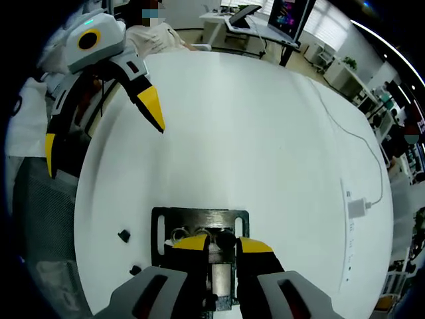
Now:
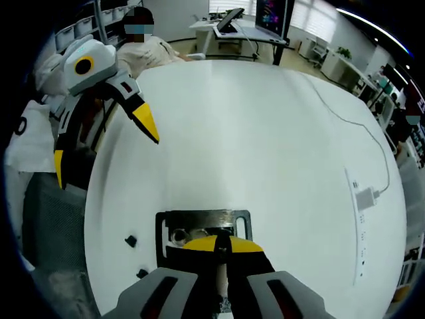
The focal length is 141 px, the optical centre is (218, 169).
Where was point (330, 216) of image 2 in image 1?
[323, 223]
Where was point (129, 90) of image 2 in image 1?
[136, 71]
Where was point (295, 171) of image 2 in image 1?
[294, 175]
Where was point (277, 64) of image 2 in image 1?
[284, 65]
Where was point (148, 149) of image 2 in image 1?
[147, 138]
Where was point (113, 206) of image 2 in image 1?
[106, 196]
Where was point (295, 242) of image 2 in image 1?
[288, 246]
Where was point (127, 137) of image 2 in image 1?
[123, 123]
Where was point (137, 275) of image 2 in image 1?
[130, 272]
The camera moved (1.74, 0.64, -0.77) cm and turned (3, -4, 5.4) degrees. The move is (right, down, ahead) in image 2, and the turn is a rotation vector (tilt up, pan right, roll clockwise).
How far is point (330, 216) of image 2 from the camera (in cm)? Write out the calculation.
Same point in image 1: (323, 223)
Lens distortion: too large to triangulate
Depth by eye ~ 19.0 cm
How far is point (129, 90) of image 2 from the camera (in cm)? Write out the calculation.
Same point in image 1: (136, 71)
Lens distortion: too large to triangulate
Depth by eye ~ 13.3 cm
